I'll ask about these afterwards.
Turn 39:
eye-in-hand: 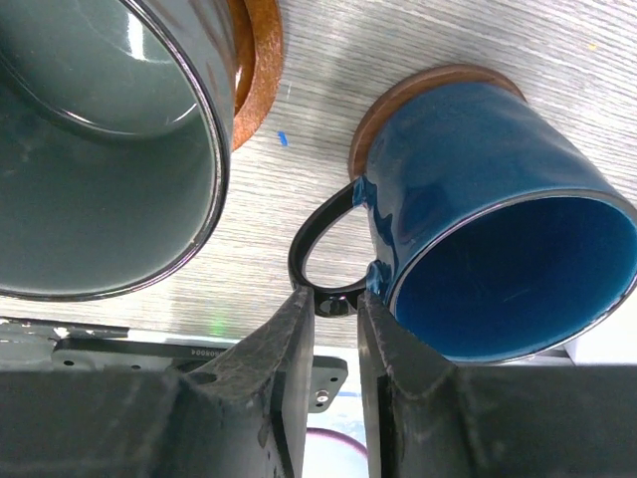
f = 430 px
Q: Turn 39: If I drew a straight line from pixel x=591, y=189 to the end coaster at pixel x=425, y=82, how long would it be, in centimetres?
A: 8.8 cm.
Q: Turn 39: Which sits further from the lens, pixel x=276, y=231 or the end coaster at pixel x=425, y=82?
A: Pixel x=276, y=231.
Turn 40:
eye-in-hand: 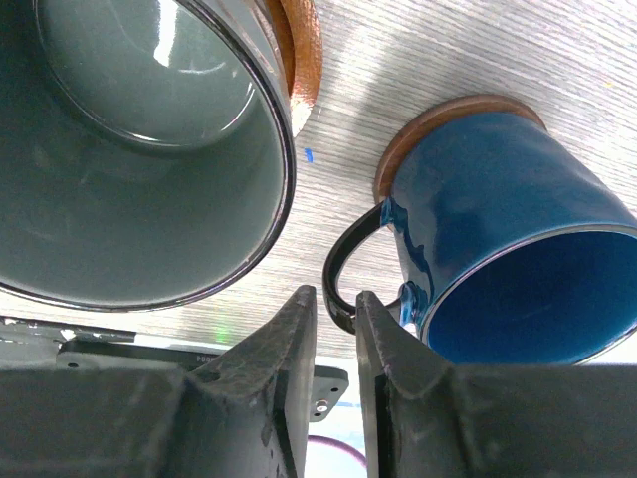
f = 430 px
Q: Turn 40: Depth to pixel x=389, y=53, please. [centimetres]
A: 17.5 cm.
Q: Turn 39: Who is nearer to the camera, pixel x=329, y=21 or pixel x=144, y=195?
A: Pixel x=144, y=195.
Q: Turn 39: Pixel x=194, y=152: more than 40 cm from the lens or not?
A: No.
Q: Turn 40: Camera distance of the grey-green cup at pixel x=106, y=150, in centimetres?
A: 16.2 cm.
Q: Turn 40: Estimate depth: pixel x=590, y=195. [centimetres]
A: 13.2 cm.
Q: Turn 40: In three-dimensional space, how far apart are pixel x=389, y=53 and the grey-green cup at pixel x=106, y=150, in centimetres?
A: 11.6 cm.
